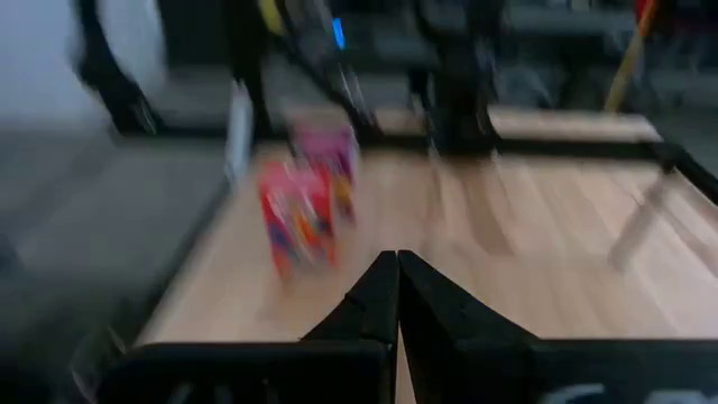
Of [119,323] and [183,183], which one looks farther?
[183,183]

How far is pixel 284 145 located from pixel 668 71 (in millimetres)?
3596

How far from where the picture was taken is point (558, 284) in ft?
1.197

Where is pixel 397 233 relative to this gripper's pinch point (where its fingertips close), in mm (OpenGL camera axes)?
(33, -22, -385)

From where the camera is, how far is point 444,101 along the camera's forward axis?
23.38 inches

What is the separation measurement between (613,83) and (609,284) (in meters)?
3.240

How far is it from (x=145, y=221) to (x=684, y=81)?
401.6 centimetres

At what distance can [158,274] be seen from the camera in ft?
1.444

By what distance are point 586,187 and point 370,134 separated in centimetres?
37.0

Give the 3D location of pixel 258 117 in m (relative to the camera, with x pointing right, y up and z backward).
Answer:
(-0.193, 0.156, -0.655)

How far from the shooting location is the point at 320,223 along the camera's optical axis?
0.397m

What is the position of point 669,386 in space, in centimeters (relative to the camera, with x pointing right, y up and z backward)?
(3.0, -1.8, -3.6)

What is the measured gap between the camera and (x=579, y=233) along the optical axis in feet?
1.630

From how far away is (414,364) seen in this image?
0.083 meters

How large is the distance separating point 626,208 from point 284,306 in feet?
1.684

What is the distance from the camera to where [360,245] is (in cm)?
47.8

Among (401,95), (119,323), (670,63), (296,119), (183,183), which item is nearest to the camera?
(119,323)

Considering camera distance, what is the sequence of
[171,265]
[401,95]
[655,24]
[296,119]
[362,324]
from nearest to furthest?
1. [362,324]
2. [171,265]
3. [296,119]
4. [401,95]
5. [655,24]

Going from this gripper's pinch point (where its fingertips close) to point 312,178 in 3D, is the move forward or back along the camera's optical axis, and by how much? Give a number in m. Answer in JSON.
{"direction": "forward", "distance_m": 0.269}

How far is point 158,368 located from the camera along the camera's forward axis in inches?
1.36

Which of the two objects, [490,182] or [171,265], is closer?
[171,265]

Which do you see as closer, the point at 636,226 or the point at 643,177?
the point at 636,226

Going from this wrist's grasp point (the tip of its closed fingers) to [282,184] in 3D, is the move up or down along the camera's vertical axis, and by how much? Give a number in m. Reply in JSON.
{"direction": "up", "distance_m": 0.038}

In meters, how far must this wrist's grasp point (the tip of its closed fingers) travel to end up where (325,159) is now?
0.349

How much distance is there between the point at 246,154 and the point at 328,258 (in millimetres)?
290

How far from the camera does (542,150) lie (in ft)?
2.154

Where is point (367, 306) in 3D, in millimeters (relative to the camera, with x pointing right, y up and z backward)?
(0, -20, -69)
